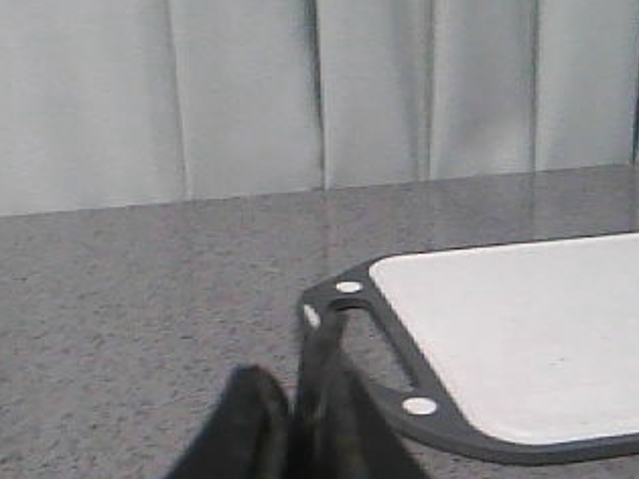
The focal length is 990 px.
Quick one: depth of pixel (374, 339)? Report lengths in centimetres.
Estimated at 55.0 centimetres.
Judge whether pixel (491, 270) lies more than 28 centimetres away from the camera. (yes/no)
yes
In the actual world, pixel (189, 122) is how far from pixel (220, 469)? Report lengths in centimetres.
My estimate is 70.8 centimetres.
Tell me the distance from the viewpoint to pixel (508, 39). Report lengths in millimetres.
I'd say 825 millimetres.
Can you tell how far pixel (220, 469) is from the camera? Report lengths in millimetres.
Somewhere near 94 millimetres.
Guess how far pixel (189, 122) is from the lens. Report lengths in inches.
It's roughly 30.9 inches from the lens.
